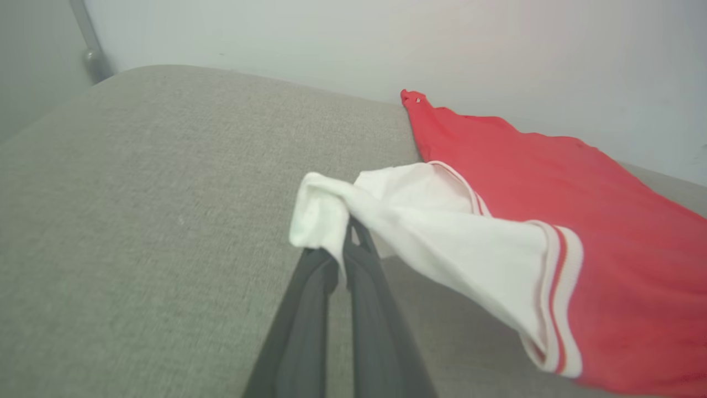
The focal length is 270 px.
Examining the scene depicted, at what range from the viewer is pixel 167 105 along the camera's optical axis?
28.4 cm

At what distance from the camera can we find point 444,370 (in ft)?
0.500

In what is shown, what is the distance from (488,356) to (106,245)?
24.6 centimetres

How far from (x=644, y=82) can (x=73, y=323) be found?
0.863m

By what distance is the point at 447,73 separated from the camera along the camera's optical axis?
1.774 feet

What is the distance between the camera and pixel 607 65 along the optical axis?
1.624 feet

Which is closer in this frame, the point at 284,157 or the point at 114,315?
the point at 114,315

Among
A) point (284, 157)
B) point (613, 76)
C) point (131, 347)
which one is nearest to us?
point (131, 347)

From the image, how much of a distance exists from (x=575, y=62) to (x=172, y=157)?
0.673 metres

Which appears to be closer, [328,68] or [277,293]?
[277,293]

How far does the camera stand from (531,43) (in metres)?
0.487

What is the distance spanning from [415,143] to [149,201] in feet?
0.840

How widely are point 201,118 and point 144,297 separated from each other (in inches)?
7.42

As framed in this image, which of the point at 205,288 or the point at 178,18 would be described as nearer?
the point at 205,288

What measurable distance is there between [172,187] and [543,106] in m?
0.673

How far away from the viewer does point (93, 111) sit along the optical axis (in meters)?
0.262

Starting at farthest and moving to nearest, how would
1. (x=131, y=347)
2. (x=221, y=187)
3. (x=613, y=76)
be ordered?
(x=613, y=76), (x=221, y=187), (x=131, y=347)

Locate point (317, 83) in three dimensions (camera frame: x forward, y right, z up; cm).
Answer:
(58.5, -7.5, 22.9)

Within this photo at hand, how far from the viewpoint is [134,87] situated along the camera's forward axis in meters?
0.309

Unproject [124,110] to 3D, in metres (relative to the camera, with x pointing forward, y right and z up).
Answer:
(0.268, -0.231, 0.080)

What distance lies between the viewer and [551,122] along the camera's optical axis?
58.5cm

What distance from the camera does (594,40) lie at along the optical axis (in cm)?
47.1

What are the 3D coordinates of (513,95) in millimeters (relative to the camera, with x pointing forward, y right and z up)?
(556, 334, 194)
